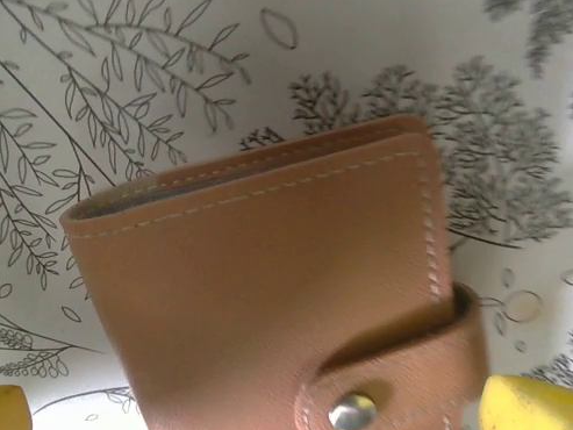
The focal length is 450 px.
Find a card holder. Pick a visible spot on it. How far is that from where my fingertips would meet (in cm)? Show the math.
Where the fingertips would meet: at (253, 403), depth ≈ 9.4 cm
Card holder: at (293, 330), depth ≈ 9.0 cm
Ahead = object depth - fingertip depth = 9.0 - 9.4 = -0.4 cm
Right of the fingertips ≈ 0.8 cm
Down from the fingertips ≈ -1.6 cm
Straight-line distance = √(ahead² + right² + down²) = √((-0.4)² + 0.8² + (-1.6)²) = 1.8 cm
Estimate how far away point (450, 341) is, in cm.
9.2
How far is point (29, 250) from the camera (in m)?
0.110
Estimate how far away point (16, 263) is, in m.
0.111
